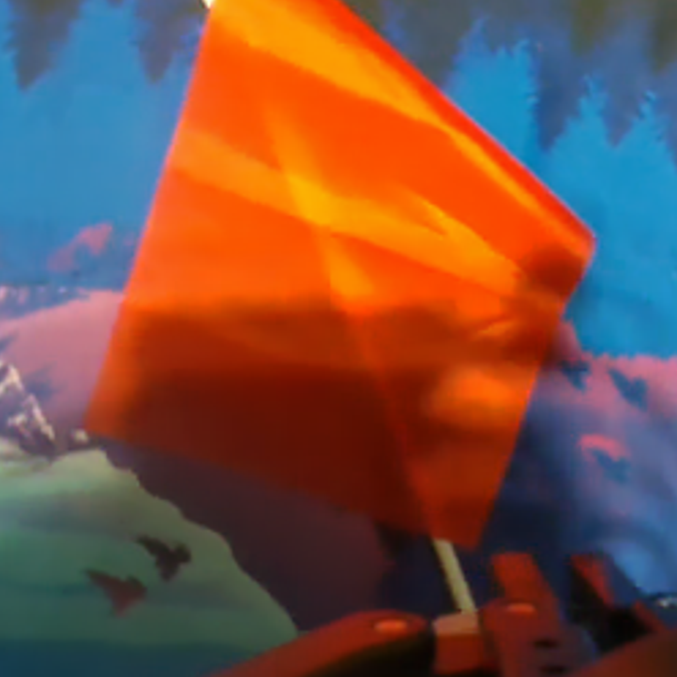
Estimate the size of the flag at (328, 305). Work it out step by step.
Physical size: about 14.7 cm
Edge pixels: (275, 480), (405, 60)
Size in pixels = sqrt((405 - 275)^2 + (480 - 60)^2) = 440 px
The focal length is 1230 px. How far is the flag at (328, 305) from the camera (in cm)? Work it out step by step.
Depth = focal length * physical size / size in pixels = 1230 * 14.7 / 440 = 41.1 cm
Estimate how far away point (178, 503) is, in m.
0.417
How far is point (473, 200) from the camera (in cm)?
40.9
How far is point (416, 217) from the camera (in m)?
0.408
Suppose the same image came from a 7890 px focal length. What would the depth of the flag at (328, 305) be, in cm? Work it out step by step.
Depth = focal length * physical size / size in pixels = 7890 * 14.7 / 440 = 263.6 cm
